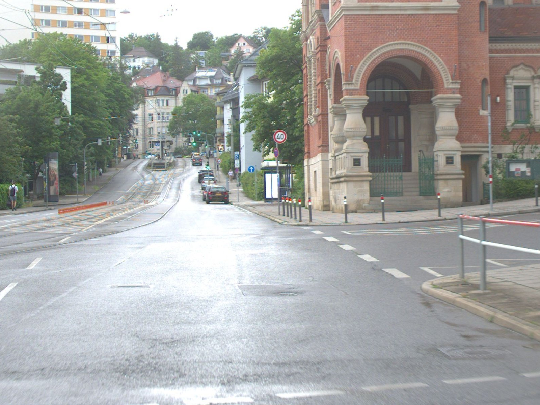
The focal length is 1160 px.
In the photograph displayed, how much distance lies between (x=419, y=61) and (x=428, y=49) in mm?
3316

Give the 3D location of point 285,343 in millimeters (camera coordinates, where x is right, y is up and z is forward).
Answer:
(144, -1332, 10978)

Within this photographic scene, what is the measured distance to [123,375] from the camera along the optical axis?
921 cm

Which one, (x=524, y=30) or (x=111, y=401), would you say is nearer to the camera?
(x=111, y=401)

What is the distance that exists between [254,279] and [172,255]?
491cm

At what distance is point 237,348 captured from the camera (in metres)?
10.7

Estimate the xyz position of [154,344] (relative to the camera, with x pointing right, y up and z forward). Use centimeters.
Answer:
(-109, -133, 1090)

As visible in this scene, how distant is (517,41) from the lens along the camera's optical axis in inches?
1943

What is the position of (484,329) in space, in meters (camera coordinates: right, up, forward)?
(2.24, -1.33, 12.14)

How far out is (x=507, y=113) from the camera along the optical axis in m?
49.4

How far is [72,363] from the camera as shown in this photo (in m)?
9.80

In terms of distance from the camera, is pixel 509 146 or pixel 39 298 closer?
pixel 39 298

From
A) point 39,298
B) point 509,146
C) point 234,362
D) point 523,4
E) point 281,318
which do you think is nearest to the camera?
point 234,362

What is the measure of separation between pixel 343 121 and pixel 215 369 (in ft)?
144

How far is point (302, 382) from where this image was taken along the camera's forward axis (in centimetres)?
882

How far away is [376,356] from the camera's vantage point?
403 inches

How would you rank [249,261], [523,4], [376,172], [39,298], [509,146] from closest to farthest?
[39,298]
[249,261]
[376,172]
[509,146]
[523,4]

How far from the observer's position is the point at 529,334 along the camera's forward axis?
37.5 ft

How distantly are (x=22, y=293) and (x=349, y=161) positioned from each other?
3259 centimetres

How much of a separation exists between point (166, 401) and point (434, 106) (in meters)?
41.7

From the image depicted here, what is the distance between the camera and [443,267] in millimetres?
19595

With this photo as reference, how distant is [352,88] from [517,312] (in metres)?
36.5
